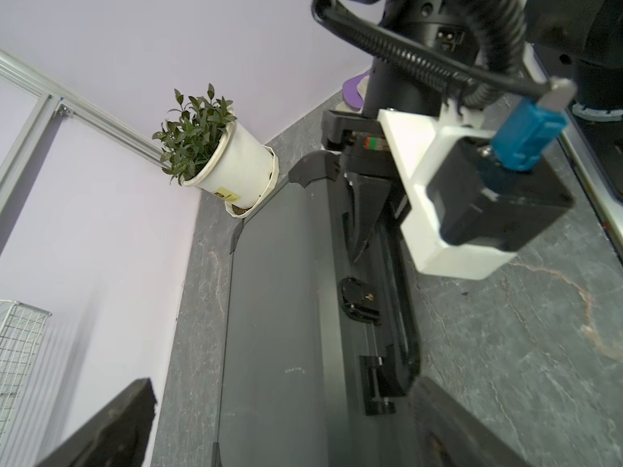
the black latch at pixel 357,292 z distance from camera	19 centimeters.
side shift to align with the black latch at pixel 357,292	Right: 6 centimeters.
